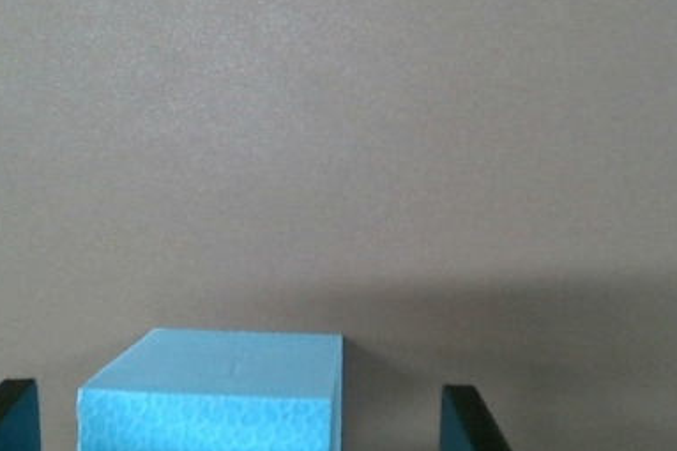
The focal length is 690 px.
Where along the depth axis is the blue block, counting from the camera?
0.144 meters
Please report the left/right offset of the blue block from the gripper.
left 0.007 meters
